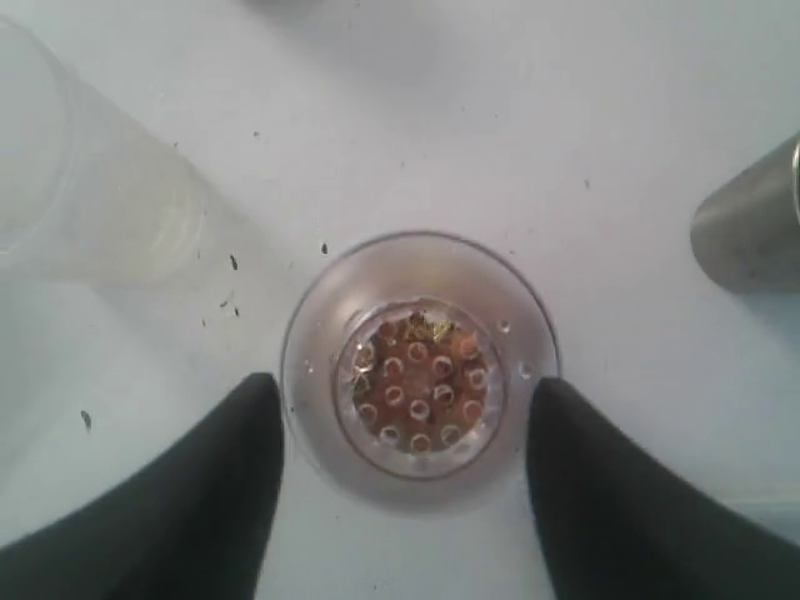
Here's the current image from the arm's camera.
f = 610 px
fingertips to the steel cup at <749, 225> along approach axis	16 centimetres
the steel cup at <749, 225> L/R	right
